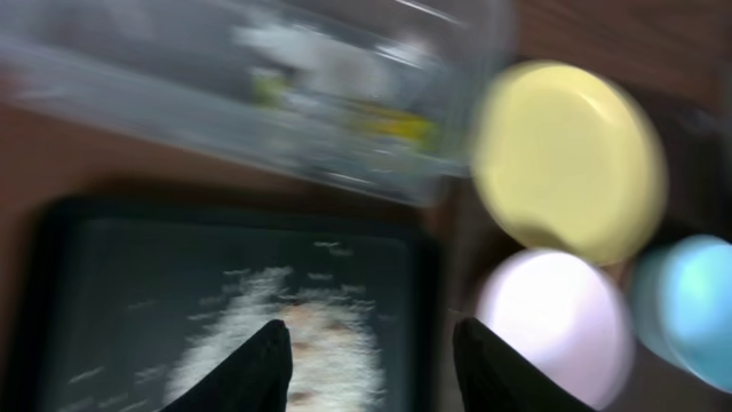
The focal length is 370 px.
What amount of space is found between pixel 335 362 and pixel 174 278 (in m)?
0.14

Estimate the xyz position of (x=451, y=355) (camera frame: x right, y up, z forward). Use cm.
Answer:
(6.7, -12.0, 30.0)

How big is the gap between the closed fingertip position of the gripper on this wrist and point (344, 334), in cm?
20.3

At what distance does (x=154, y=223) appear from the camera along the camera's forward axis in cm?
27.3

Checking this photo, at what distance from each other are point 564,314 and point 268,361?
11.79 inches

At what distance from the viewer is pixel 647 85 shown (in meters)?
0.39

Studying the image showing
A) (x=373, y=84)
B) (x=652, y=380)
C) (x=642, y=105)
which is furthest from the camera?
(x=642, y=105)

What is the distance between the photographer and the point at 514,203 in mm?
333

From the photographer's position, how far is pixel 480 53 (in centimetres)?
35.4

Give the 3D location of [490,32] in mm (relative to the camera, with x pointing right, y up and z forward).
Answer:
(120, 172, 364)

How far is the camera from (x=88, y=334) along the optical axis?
0.25 metres

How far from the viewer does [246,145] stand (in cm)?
28.7

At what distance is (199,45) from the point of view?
0.30m

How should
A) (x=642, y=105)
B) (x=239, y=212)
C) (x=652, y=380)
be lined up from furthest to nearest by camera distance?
(x=642, y=105) → (x=652, y=380) → (x=239, y=212)

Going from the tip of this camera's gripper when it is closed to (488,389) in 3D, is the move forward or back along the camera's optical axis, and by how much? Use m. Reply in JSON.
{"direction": "back", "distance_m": 0.033}

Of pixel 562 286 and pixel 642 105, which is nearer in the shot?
pixel 562 286

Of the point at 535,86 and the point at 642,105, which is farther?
the point at 642,105

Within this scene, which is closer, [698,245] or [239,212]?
[239,212]

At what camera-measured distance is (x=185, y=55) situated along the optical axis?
297 mm

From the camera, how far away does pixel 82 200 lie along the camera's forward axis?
0.24 metres

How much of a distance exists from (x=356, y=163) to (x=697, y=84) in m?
0.40

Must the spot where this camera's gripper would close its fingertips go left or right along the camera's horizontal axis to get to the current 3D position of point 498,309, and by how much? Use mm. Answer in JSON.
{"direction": "right", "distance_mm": 103}

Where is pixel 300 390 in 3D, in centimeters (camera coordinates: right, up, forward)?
(-5.1, -13.6, 27.3)

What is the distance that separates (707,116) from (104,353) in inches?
23.89

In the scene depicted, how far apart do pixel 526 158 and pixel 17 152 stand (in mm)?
409

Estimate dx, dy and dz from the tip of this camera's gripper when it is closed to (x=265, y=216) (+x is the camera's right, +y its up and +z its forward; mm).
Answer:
(-76, 26, 184)

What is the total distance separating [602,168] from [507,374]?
1.187 ft
